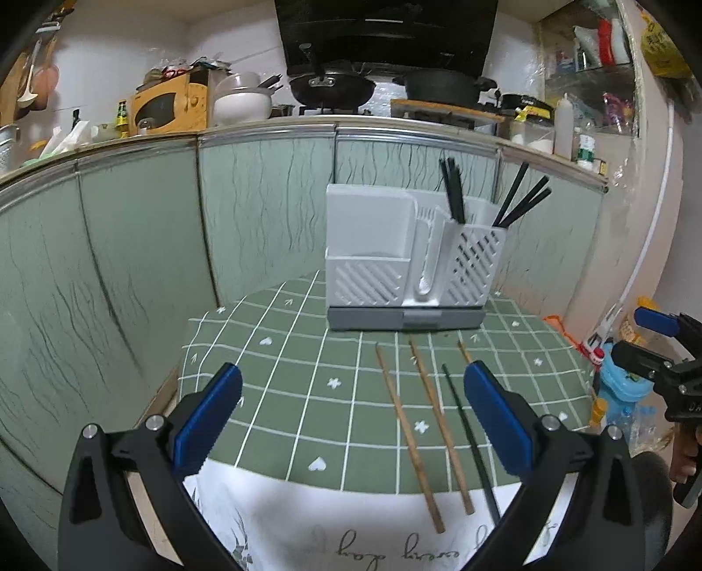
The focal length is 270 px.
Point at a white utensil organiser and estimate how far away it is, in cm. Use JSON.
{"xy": [403, 266], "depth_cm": 33.0}
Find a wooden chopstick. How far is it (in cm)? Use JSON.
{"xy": [415, 457], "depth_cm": 21.2}
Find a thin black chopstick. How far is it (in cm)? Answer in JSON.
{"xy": [525, 165], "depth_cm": 23.9}
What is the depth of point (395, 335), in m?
0.370
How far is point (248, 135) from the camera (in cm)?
64.3
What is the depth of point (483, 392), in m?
0.090
